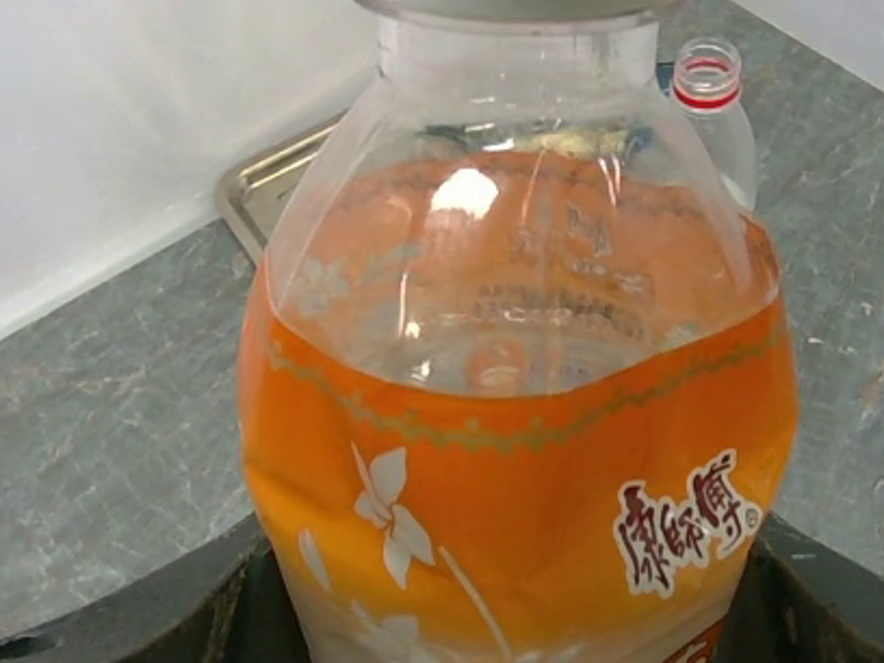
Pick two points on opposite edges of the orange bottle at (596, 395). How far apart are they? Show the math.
Physical span: about 6.1 cm
Endpoints: (239, 395), (796, 395)
Span in the image = 796 - 239 = 557 px
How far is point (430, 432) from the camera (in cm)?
7.8
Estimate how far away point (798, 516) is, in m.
0.498
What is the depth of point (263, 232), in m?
0.650
